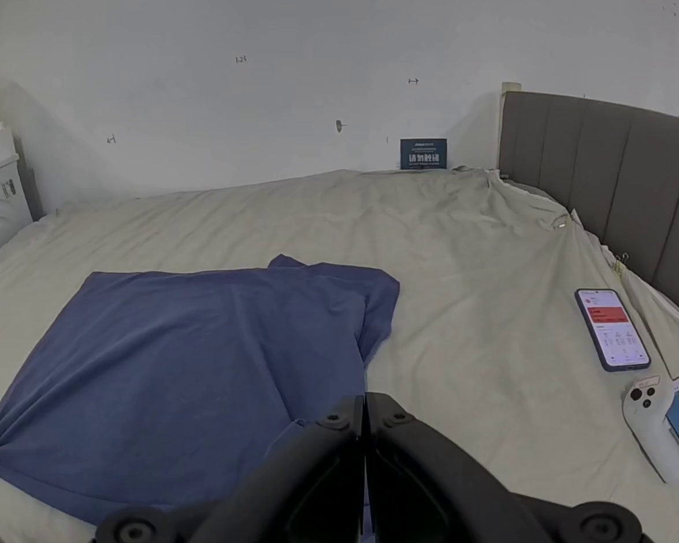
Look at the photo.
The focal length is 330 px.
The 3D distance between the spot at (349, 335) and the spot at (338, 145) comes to 35.3 inches.
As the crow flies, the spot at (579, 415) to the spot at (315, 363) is 12.4 inches.
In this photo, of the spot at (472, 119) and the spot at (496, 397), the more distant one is the spot at (472, 119).
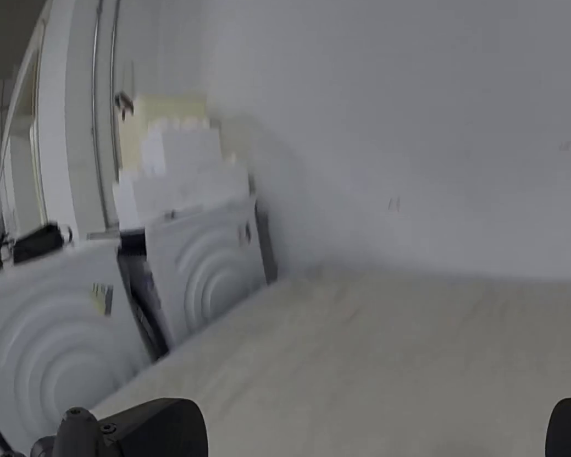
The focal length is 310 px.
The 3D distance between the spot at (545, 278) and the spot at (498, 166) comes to 17.7 inches.
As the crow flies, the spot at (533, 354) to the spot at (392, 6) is 48.9 inches.
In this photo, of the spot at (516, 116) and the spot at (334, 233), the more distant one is the spot at (334, 233).
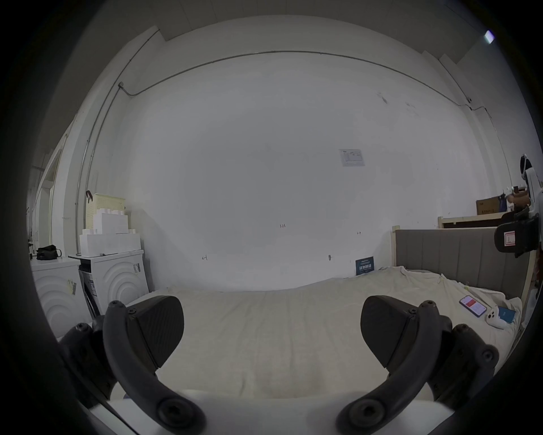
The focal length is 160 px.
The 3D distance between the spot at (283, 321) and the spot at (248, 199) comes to 34.1 inches.
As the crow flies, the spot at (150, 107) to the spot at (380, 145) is 106.1 inches.
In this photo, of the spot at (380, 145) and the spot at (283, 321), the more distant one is the spot at (380, 145).
